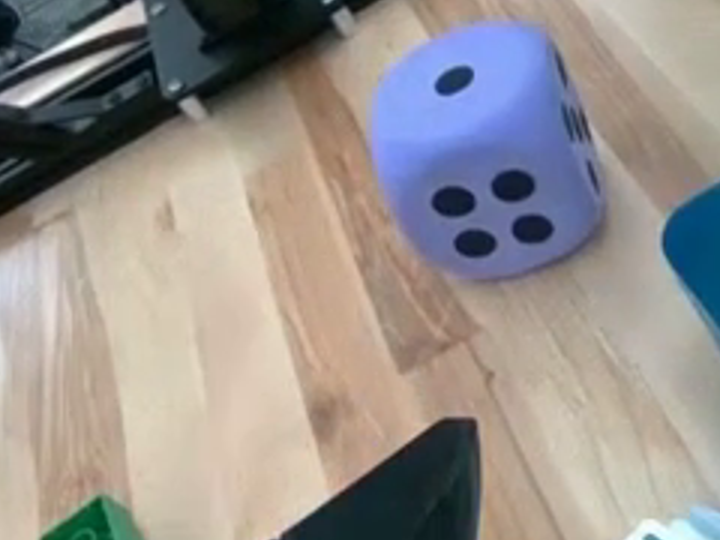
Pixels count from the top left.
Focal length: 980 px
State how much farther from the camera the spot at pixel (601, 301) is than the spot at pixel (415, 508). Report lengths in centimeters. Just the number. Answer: 30.9
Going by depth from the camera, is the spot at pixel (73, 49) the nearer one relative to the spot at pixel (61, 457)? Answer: no
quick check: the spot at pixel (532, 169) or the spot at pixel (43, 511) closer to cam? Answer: spot at pixel (532, 169)
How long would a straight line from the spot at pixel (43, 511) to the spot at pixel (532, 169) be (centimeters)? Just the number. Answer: 27.3
